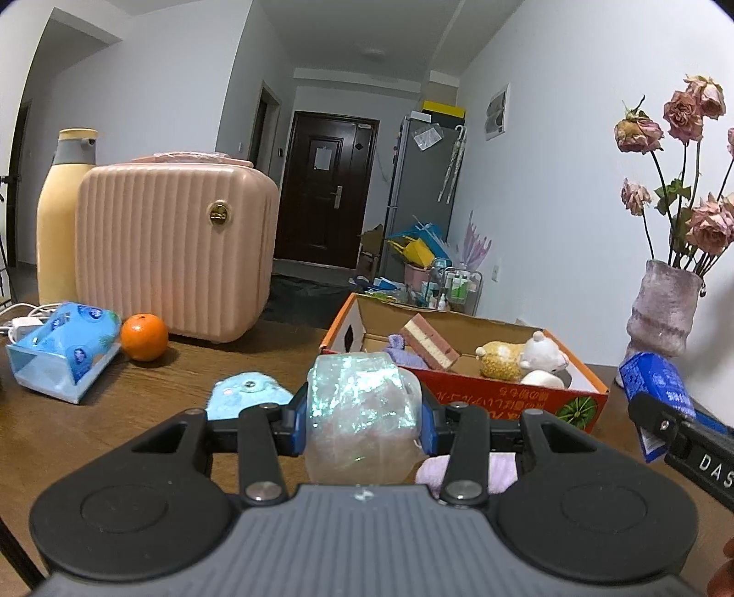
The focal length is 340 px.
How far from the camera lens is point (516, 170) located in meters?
1.625

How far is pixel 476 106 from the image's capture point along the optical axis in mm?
2387

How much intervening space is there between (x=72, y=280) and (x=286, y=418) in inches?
21.98

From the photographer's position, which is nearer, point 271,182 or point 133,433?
point 133,433

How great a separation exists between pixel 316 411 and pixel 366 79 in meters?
4.764

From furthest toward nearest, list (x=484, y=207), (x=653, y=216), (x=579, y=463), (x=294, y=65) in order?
(x=294, y=65) > (x=484, y=207) > (x=653, y=216) > (x=579, y=463)

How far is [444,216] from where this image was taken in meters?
2.913

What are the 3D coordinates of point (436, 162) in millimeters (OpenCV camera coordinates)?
(615, -1253, 2765)

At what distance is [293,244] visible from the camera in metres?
4.726

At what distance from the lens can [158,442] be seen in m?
0.076

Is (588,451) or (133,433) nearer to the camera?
(588,451)

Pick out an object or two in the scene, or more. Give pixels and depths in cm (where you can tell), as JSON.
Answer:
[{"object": "blue tissue pack", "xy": [60, 353]}, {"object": "light blue plush", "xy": [247, 394], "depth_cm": 28.6}, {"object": "plush bear", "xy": [523, 358], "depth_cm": 39.9}, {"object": "sponge block", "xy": [429, 342], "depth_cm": 38.4}, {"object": "yellow bottle", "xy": [60, 215]}, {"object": "shiny iridescent plastic-wrapped soft packet", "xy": [362, 404], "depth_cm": 11.8}]

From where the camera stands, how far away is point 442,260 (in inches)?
90.07

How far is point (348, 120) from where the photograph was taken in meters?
4.220

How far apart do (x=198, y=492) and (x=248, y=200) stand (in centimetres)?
37.2

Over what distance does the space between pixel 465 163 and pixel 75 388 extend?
115.03 inches

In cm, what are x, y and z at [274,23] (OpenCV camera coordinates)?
(-89.8, -280.0, 244.5)

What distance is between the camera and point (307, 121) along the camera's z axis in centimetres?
421.0
